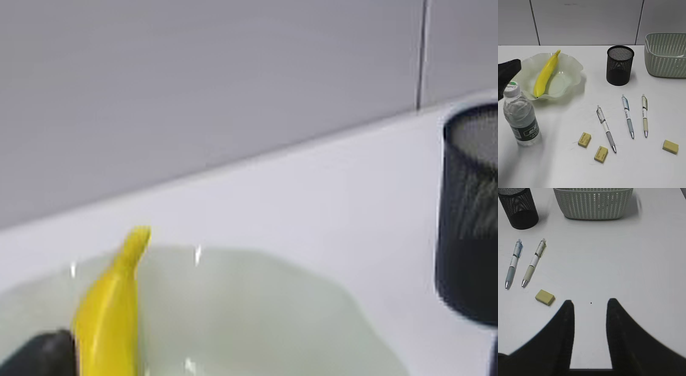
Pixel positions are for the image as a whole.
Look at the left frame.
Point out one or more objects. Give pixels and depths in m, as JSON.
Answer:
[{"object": "plate", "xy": [346, 371], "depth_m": 0.373}]

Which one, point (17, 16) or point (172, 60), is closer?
point (17, 16)

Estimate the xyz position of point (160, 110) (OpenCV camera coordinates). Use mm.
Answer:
(-59, -52, 561)

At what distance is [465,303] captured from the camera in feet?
1.486

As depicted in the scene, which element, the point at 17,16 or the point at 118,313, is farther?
the point at 17,16

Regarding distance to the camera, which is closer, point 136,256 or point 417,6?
point 136,256

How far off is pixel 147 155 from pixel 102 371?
224mm

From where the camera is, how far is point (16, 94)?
51.0 centimetres

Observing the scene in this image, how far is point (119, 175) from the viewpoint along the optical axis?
0.572 metres

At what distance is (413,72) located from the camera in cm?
64.5

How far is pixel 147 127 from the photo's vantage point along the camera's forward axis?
56.2cm

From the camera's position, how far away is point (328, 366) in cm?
38.4

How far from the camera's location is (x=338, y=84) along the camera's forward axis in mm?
618

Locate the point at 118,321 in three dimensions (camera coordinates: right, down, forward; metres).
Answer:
(-0.061, 0.062, 0.394)

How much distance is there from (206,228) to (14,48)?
162mm

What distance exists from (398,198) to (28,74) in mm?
252

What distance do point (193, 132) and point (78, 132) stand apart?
8.1 cm

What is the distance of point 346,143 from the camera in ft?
2.062
